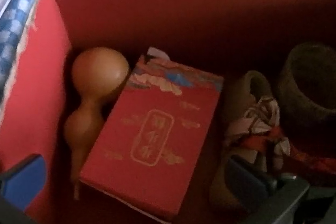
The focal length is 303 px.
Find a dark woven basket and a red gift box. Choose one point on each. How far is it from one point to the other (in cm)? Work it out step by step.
Dark woven basket: pixel (317, 83), depth ≈ 27.7 cm
Red gift box: pixel (153, 136), depth ≈ 23.2 cm
Offset across the image ≈ 18.3 cm
Depth offset = 27.7 - 23.2 = 4.5 cm
Straight-line distance = √(offset across the image² + depth offset²) = √(18.3² + 4.5²) = 18.8 cm
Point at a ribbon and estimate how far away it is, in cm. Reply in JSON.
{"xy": [255, 116], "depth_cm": 23.4}
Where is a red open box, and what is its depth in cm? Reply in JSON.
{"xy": [31, 75], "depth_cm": 19.8}
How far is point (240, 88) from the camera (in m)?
0.259
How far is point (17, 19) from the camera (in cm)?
40.0
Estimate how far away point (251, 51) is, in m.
0.276
